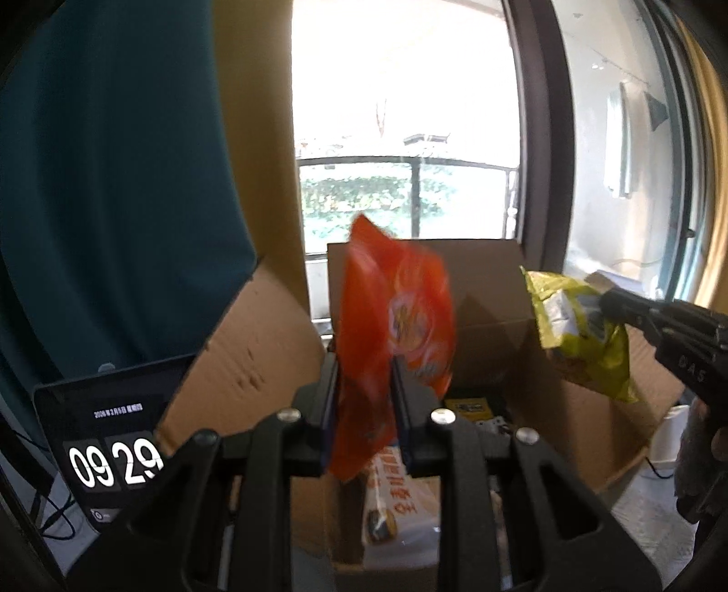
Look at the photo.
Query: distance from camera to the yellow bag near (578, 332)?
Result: 0.132 m
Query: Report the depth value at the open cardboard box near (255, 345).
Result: 0.154 m
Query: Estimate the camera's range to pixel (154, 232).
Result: 0.153 m
